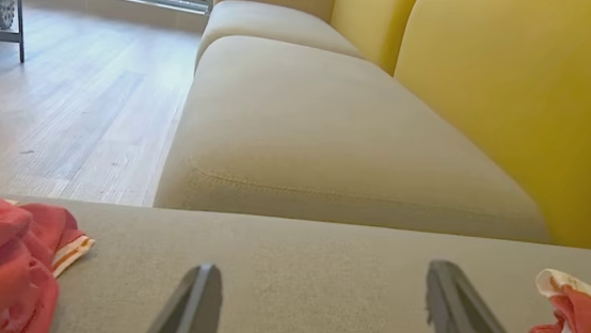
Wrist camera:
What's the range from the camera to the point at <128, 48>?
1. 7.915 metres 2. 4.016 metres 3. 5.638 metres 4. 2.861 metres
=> 4.
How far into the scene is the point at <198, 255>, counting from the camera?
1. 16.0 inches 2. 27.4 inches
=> 1.
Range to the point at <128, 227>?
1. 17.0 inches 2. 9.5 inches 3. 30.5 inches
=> 1.
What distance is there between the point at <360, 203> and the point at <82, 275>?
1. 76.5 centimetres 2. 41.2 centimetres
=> 2.
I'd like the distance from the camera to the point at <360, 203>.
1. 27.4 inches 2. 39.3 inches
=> 1.
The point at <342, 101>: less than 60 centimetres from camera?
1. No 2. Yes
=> 1.
